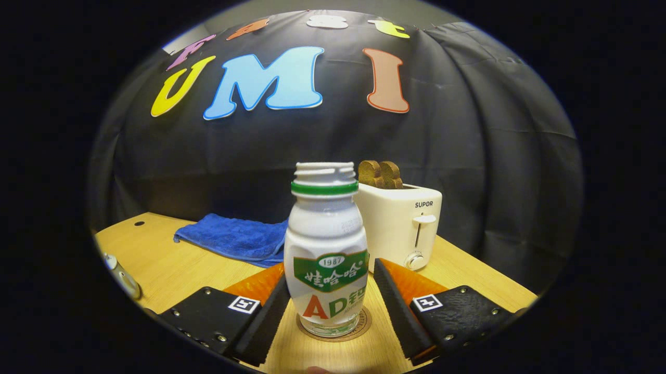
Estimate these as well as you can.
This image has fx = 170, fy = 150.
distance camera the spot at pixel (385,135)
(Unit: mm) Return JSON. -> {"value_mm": 422}
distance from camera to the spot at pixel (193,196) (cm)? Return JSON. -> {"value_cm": 39}
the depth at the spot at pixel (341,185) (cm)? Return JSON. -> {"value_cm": 9}
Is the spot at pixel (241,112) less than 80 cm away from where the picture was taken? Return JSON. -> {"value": true}
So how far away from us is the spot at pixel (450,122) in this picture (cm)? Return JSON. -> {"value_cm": 40}
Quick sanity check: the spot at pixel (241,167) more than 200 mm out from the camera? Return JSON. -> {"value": true}
